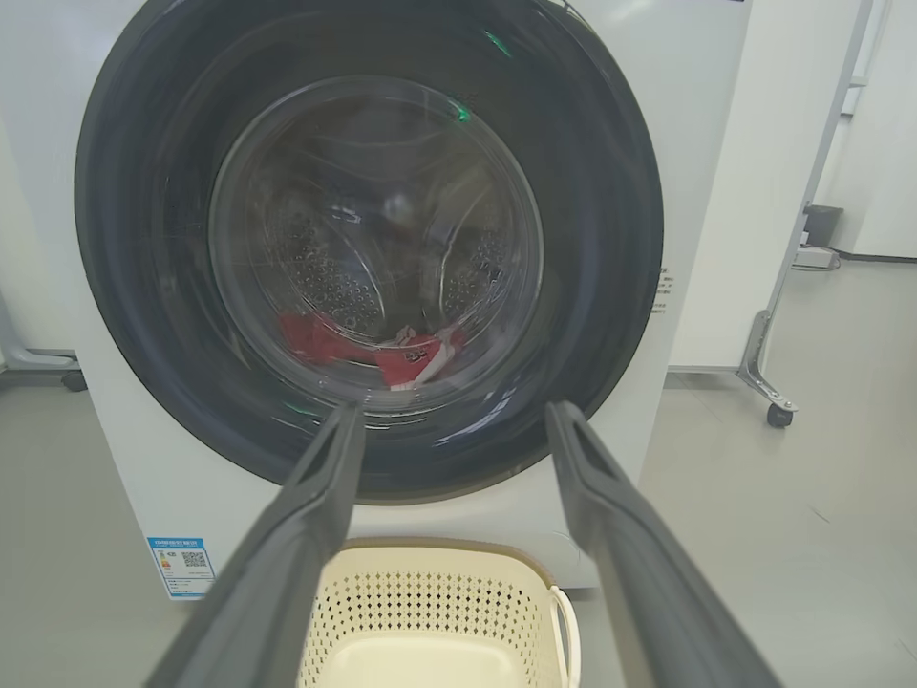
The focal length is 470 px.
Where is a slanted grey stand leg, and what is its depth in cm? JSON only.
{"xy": [779, 414], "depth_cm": 102.8}
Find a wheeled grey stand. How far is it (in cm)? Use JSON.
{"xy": [687, 648], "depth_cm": 5.6}
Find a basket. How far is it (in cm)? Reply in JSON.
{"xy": [432, 614], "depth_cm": 56.1}
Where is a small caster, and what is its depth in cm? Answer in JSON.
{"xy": [67, 378], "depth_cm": 104.5}
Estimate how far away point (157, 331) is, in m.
0.40
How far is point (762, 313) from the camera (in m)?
1.07
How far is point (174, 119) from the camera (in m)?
0.34
